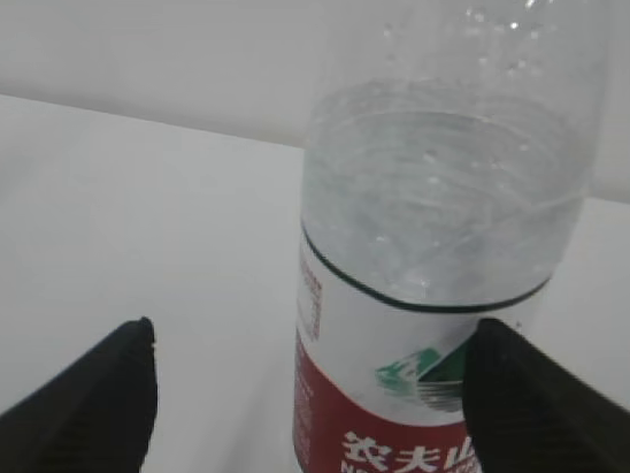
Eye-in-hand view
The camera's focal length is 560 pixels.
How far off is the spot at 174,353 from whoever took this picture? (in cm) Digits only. 26.5
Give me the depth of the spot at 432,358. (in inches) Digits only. 5.0
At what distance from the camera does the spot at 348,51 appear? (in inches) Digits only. 15.0
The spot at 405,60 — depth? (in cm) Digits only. 37.4
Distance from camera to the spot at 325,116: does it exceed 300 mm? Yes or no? yes
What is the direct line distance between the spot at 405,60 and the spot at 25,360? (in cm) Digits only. 28.3
